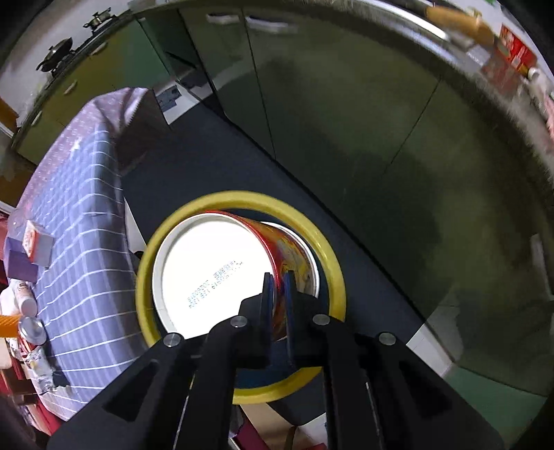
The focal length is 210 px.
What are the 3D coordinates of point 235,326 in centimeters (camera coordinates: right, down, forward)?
(-1.5, 3.6, 7.3)

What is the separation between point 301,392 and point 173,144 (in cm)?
144.6

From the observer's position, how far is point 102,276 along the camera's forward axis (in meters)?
0.185

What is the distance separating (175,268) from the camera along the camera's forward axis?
0.157 m

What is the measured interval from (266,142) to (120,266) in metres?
0.748

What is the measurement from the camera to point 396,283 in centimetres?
70.4

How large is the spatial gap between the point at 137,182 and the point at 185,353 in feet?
4.310

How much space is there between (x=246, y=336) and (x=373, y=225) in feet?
1.947

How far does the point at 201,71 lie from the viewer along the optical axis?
73.6cm

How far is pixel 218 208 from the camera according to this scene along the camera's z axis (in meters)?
0.229

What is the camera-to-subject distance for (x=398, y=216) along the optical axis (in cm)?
44.0

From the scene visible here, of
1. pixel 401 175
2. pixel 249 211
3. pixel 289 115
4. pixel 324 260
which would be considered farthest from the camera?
pixel 289 115

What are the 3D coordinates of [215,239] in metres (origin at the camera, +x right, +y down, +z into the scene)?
(-0.042, 0.008, 0.149)

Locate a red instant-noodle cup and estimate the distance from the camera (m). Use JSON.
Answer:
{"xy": [215, 273], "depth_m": 0.145}

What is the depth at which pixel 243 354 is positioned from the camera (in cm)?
6.3

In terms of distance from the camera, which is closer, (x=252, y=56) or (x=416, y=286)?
(x=252, y=56)

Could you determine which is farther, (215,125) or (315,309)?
(215,125)

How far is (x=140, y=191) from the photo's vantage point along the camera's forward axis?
1.044 m
